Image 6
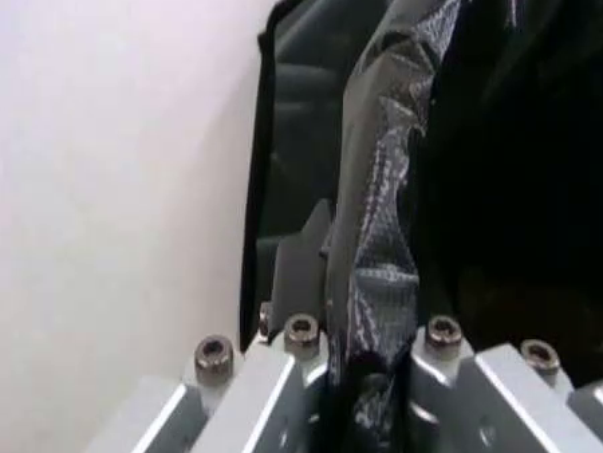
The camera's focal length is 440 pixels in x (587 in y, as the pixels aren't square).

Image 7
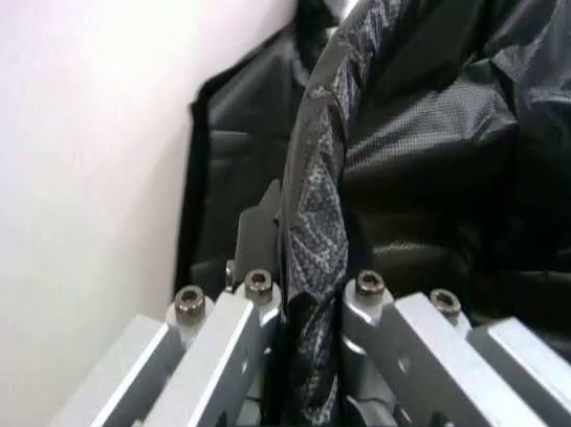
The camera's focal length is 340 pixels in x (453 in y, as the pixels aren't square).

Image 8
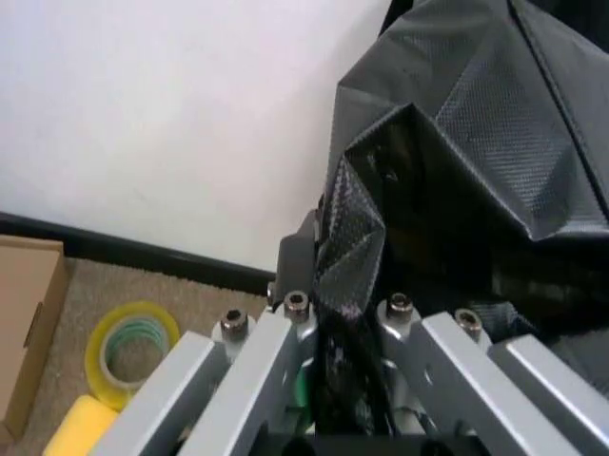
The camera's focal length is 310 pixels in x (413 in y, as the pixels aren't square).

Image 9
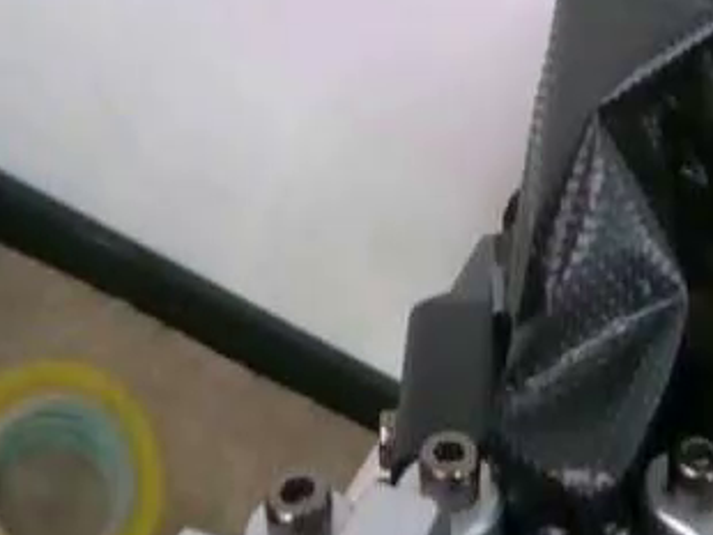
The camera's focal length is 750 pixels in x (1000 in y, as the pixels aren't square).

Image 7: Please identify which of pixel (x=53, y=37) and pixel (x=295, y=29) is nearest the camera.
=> Looking at pixel (x=53, y=37) and pixel (x=295, y=29), what sits nearer the lens is pixel (x=53, y=37).
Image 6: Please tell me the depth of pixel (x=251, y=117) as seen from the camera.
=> In camera coordinates, pixel (x=251, y=117) has a depth of 43.6 cm.
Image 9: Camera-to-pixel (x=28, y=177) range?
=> Pixel (x=28, y=177) lies at roughly 54.0 cm from the camera.
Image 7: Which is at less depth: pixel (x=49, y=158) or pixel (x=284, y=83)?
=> Measured from the camera, the closer of pixel (x=49, y=158) and pixel (x=284, y=83) is pixel (x=49, y=158).
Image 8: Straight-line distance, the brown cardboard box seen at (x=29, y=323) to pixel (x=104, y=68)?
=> Taking depth into account, the brown cardboard box seen at (x=29, y=323) and pixel (x=104, y=68) are 26.5 cm apart.
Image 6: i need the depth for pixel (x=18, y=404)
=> Pixel (x=18, y=404) is at a depth of 43.7 cm.
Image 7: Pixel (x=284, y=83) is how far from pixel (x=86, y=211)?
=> The Euclidean distance from pixel (x=86, y=211) to pixel (x=284, y=83) measures 26.3 cm.
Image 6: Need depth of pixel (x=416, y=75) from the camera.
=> The distance between the lens and pixel (x=416, y=75) is 11.4 cm.
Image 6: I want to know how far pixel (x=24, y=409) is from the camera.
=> The camera is separated from pixel (x=24, y=409) by 44.1 cm.
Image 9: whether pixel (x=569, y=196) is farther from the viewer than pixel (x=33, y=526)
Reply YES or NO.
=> NO
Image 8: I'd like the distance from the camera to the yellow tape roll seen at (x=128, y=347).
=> The range from the camera to the yellow tape roll seen at (x=128, y=347) is 47.0 cm.
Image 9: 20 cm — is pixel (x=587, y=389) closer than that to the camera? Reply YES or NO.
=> YES
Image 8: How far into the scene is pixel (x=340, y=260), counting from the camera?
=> The estimated depth of pixel (x=340, y=260) from the camera is 10.4 cm.
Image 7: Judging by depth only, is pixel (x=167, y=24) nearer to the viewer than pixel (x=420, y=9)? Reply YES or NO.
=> NO
